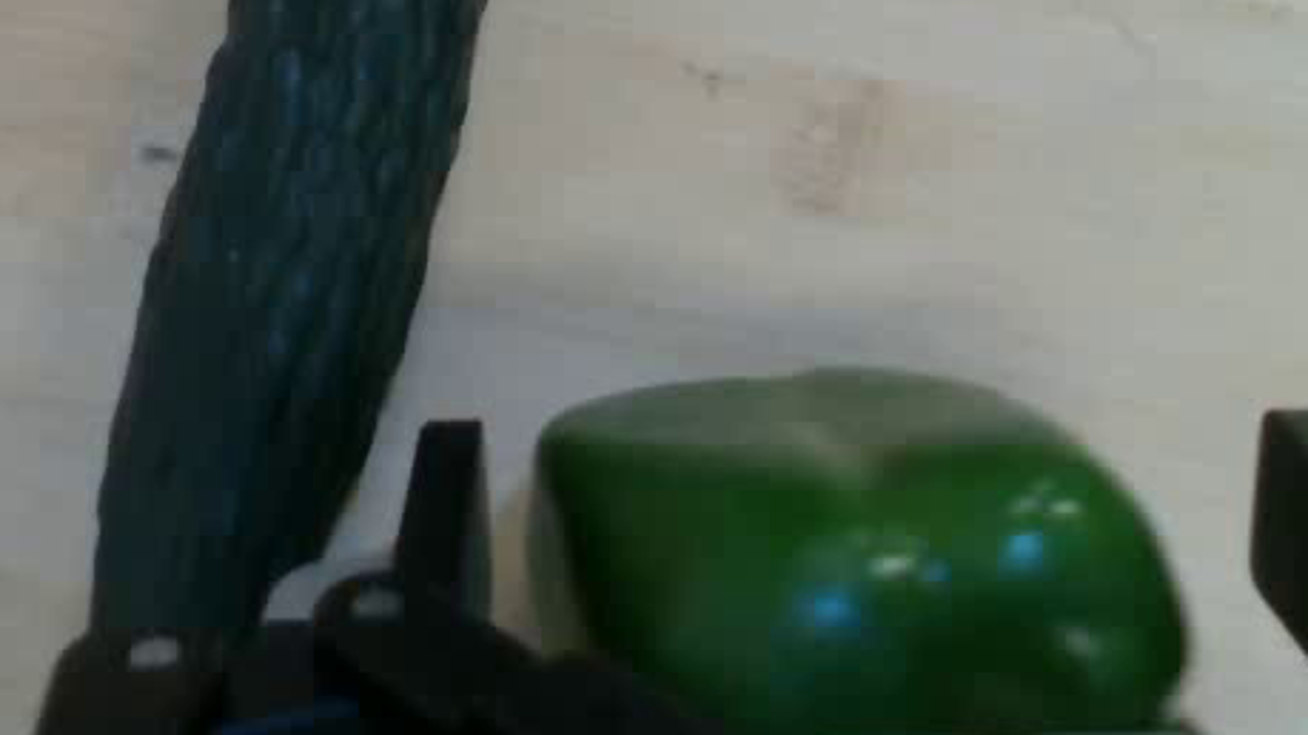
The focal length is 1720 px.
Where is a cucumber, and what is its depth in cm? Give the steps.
Pixel: (292, 254)
Opposite edges: (230, 35), (466, 89)
Span in pixels = √((466 - 230)² + (89 - 35)²) = 242 px
Actual span ≈ 3.2 cm
Depth = focal length × actual span / span in pixels = 1720 × 3.2 / 242 = 22.7 cm
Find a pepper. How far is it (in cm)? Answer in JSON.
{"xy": [830, 554], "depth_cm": 15.6}
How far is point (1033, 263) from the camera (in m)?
0.25
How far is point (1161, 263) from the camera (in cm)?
25.4
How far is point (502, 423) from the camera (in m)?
0.24
